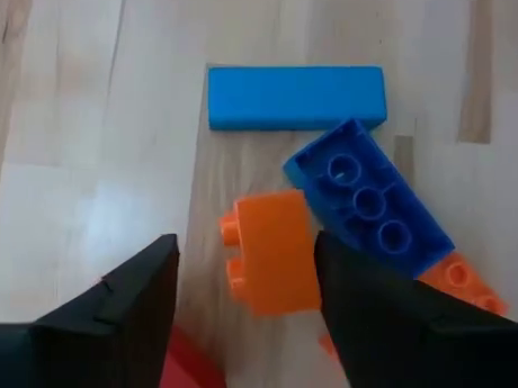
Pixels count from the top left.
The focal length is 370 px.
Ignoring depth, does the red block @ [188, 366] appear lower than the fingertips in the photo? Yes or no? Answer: Yes
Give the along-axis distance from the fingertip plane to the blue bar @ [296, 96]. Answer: 6.0 cm
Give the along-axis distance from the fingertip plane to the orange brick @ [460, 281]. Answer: 2.1 cm
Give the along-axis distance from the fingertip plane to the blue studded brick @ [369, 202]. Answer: 3.5 cm
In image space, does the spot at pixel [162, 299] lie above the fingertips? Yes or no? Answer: No
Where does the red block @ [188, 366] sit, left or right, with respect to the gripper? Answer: Left
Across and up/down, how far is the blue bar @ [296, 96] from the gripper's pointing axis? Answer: 2.6 cm to the right, 4.0 cm up
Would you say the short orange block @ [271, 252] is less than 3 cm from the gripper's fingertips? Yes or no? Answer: Yes
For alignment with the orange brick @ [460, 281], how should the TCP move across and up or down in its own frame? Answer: 8.5 cm to the right, 2.5 cm down
